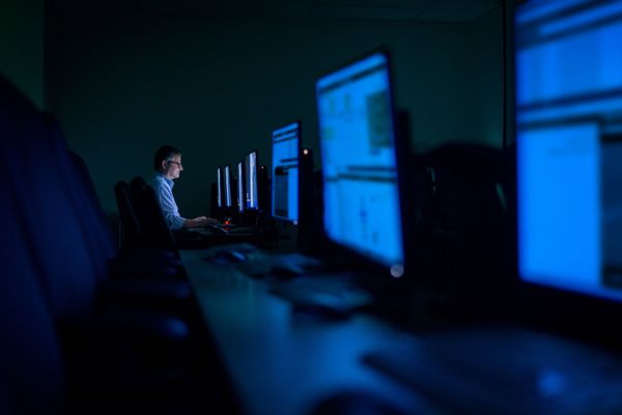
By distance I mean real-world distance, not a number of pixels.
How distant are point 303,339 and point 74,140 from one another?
4.95 meters

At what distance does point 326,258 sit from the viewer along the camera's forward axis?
5.90 ft

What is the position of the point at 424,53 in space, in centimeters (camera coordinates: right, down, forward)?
(130, -177, 612)

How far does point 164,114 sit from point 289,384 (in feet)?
16.8

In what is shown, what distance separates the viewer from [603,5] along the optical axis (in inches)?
27.6

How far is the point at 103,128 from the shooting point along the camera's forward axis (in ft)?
17.3

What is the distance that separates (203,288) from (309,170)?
2.54ft

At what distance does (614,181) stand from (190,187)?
517 centimetres

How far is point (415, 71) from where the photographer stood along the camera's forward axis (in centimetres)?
610

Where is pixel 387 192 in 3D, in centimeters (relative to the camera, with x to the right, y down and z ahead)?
(16, -3, 111)

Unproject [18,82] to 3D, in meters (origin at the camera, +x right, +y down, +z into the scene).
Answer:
(-2.05, -0.87, 3.73)

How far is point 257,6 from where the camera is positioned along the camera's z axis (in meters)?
5.27

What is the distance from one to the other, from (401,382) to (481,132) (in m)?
6.01

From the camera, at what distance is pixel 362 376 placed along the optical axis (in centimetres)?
72

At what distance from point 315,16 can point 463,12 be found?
64.3 inches

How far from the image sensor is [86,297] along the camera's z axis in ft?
4.66

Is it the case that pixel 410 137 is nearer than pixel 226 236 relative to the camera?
Yes

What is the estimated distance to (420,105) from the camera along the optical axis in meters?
6.13

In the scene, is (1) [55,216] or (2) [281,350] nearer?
(2) [281,350]

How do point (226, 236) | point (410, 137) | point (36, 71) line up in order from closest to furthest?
point (410, 137) → point (226, 236) → point (36, 71)

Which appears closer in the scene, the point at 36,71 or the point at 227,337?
the point at 227,337

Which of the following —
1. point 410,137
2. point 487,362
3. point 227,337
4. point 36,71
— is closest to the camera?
point 487,362

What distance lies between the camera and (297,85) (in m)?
5.79
